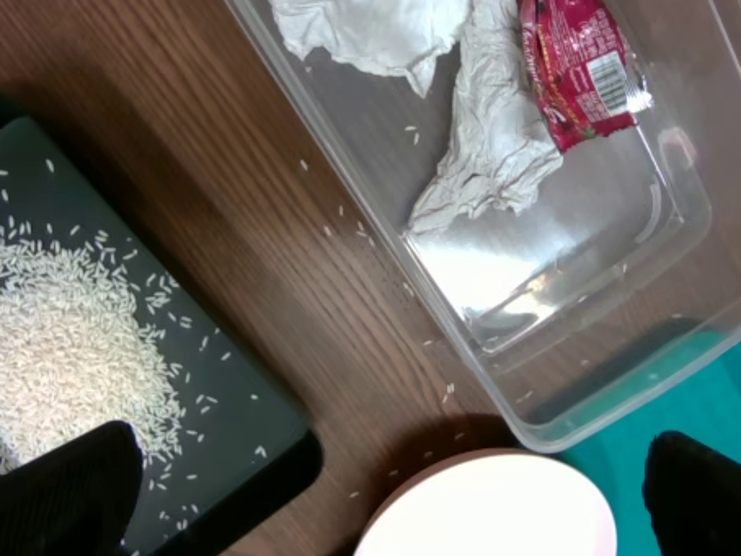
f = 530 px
Q: What translation of the gripper, in its own frame, lands the fingertips on the red wrapper? (in cm)
A: right: 9.8 centimetres, up: 5.0 centimetres and forward: 23.4 centimetres
